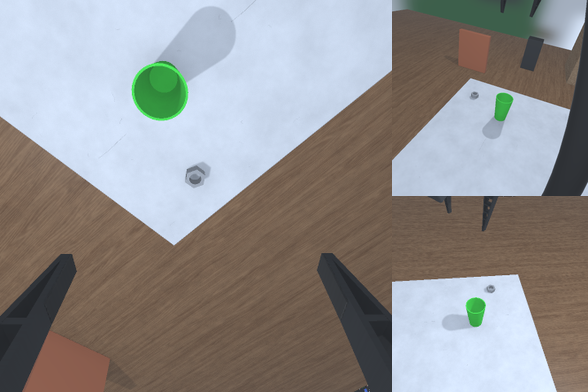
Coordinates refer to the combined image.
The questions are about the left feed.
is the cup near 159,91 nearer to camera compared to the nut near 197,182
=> Yes
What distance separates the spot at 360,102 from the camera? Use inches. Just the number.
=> 54.3
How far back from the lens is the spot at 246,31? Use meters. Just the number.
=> 0.429
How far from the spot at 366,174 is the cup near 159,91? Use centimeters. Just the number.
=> 147.8
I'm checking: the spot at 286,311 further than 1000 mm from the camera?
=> Yes
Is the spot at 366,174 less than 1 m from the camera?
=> No
